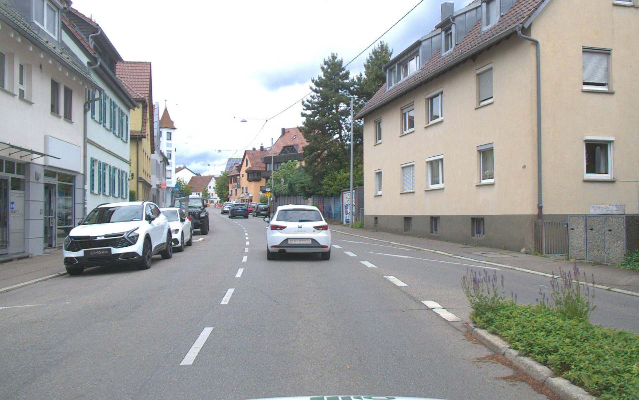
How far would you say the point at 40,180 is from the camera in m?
16.9

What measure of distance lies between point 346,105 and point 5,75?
2743 cm

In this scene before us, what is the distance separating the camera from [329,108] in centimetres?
4074

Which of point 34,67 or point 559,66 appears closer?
point 34,67

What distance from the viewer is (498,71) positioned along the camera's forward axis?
63.6 feet

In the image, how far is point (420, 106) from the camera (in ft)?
84.5

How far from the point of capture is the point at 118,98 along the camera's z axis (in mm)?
27476

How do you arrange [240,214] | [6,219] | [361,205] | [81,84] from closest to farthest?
[6,219], [81,84], [361,205], [240,214]

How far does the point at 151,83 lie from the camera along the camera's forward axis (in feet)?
146

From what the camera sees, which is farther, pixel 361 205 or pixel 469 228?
pixel 361 205

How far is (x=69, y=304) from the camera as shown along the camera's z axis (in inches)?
339

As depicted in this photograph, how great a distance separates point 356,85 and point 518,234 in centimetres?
2481

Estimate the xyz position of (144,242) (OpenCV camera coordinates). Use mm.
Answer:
(-4251, 1020, 12669)

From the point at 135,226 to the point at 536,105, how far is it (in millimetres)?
12772

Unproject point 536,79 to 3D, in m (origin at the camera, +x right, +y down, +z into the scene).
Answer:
(6.87, -3.62, 17.43)

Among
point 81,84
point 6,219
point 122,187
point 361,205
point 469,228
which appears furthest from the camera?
point 361,205

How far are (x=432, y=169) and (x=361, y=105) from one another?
16.2 m

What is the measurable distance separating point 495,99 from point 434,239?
7293 millimetres

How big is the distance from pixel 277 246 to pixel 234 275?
89.4 inches

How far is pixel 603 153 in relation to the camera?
1846 centimetres

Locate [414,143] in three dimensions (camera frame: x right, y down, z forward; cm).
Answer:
(441, -250, 2654)

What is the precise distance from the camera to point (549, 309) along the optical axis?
6.21 metres

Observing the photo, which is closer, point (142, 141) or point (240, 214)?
point (142, 141)
